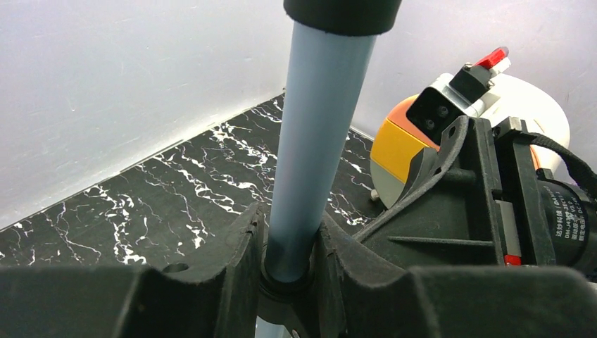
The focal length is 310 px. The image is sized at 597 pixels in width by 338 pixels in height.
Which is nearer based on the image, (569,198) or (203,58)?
(569,198)

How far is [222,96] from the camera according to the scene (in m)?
0.68

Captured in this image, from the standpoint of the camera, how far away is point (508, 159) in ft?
0.54

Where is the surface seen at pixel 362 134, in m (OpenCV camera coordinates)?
(0.169, -0.092, 0.737)

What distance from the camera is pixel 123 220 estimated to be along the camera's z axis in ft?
1.57

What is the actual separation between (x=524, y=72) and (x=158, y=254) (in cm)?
66.9

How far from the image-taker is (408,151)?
1.489 ft

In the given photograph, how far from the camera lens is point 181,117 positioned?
0.62 metres

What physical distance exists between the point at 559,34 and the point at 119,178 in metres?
0.76

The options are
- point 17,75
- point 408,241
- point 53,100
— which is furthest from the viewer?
point 53,100

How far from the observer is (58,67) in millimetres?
418

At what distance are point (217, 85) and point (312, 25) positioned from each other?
633 mm

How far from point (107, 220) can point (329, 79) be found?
51.0 centimetres

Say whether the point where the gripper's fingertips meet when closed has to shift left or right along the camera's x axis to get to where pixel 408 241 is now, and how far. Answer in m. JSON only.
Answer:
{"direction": "right", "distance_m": 0.059}

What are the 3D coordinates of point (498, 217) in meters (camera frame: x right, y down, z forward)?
(0.101, 0.023, 0.149)

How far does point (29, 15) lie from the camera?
37.0 centimetres

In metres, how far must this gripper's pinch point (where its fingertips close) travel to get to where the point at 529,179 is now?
0.13

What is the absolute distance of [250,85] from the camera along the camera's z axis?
2.426ft

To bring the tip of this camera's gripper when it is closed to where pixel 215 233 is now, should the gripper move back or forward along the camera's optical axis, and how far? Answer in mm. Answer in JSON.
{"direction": "forward", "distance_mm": 335}

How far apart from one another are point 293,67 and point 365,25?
0.78 inches

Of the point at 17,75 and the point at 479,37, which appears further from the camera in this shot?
the point at 479,37

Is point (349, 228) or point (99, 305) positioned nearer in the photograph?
point (99, 305)

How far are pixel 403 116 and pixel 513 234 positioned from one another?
0.32 m

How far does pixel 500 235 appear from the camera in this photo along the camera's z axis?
145 millimetres

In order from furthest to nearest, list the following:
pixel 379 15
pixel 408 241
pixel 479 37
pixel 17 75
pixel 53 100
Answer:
pixel 479 37 → pixel 53 100 → pixel 17 75 → pixel 408 241 → pixel 379 15

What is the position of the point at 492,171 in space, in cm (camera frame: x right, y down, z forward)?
(10.5, 0.0, 15.9)

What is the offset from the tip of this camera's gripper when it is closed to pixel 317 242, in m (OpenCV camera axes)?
(0.011, 0.008, -0.039)
